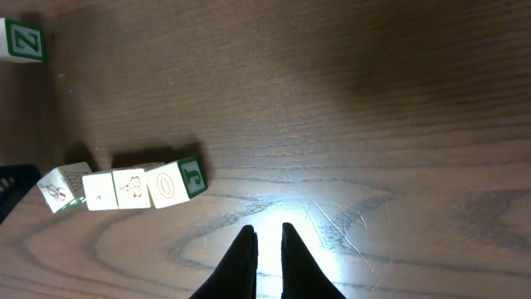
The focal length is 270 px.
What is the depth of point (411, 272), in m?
0.187
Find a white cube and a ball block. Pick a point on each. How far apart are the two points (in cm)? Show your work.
White cube: at (176, 178), depth ≈ 19.3 cm
Ball block: at (128, 178), depth ≈ 20.4 cm
Gap across the image ≈ 4.1 cm
Depth gap = 20.4 − 19.3 = 1.1 cm
Total distance = √(gap across the image² + depth gap²) = √(4.1² + 1.1²) = 4.2 cm
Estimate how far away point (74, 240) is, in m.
0.268
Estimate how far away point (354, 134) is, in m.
0.186
